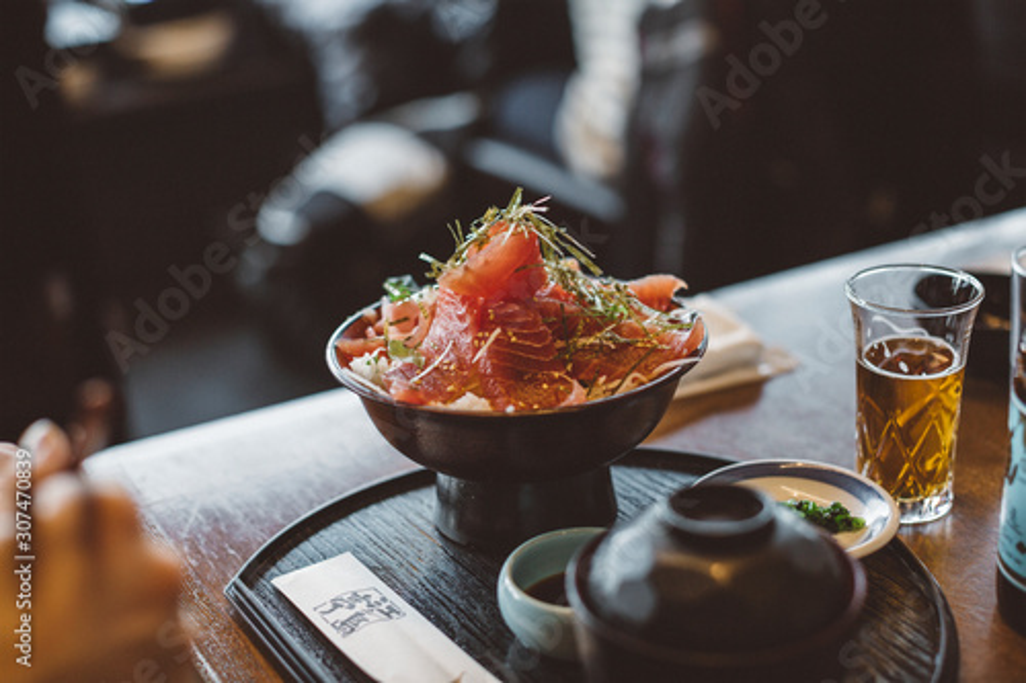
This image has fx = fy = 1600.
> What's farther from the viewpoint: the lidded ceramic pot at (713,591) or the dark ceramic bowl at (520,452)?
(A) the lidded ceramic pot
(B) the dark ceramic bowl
B
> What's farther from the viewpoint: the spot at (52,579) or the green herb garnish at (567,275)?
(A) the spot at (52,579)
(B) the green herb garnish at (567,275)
B
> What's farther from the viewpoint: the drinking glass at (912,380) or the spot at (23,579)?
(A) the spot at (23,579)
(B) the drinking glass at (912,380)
B
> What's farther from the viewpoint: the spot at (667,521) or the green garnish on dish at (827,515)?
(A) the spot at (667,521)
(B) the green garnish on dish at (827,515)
B
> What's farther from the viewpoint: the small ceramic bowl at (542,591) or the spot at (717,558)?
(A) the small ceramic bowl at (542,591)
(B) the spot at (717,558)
A
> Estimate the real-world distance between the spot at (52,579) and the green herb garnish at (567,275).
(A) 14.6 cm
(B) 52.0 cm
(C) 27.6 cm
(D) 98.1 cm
C
